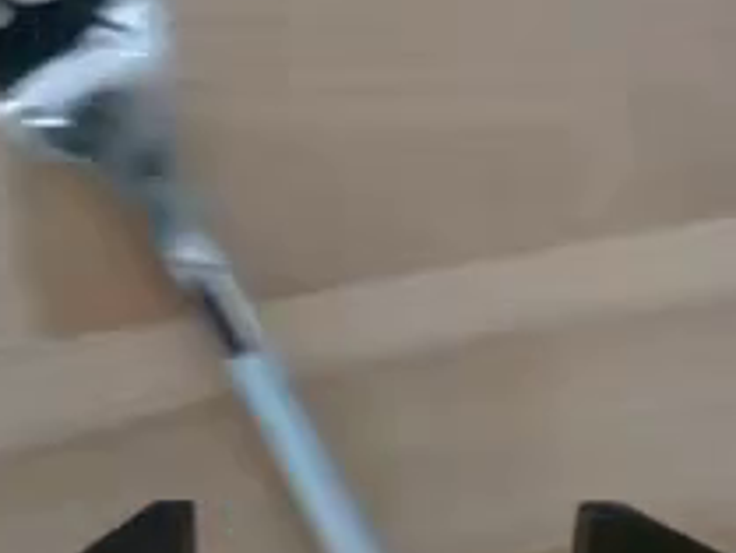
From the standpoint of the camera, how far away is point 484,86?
171 millimetres

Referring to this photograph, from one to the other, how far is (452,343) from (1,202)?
0.221 ft

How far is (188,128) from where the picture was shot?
160 mm

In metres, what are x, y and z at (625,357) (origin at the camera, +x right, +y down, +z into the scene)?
(0.038, 0.012, 0.176)

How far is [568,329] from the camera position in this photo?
0.174 meters

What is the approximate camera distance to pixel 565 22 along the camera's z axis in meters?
0.174

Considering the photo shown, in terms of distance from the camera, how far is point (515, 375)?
172 mm

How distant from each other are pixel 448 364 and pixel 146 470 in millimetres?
47

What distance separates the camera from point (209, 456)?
16.0 centimetres

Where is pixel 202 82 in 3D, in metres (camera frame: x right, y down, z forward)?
(-0.023, -0.027, 0.160)

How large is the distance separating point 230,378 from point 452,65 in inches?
2.18

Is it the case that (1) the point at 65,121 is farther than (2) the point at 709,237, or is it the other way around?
(2) the point at 709,237

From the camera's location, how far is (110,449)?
0.157 m

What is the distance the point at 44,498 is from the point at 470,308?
0.220 feet

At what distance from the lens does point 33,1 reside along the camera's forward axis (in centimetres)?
15.4
